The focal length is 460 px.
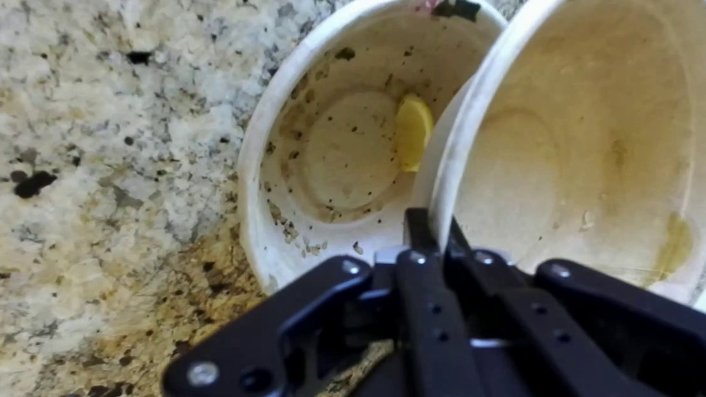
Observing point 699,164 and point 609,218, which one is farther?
point 609,218

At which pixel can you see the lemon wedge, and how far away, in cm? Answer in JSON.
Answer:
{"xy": [412, 132], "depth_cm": 31.2}

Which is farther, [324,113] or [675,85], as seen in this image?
[324,113]

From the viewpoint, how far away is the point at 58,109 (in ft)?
0.695

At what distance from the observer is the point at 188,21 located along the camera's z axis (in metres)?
0.227

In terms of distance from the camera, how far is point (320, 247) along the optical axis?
31.2cm

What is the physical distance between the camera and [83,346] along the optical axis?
10.30 inches

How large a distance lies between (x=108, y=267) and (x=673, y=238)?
0.293m

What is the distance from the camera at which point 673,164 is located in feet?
0.750

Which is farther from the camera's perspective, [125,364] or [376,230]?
[376,230]

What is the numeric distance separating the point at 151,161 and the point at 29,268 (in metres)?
0.080

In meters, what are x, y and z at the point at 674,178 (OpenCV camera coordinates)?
(0.157, -0.010, 0.230)

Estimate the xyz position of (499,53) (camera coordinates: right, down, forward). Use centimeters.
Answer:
(4.4, -4.4, 14.1)

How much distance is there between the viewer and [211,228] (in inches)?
10.86

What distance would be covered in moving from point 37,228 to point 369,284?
192 millimetres

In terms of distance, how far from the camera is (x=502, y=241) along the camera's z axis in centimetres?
24.4

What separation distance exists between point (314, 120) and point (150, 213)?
0.108 metres

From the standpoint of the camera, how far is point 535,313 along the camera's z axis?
3.81 inches
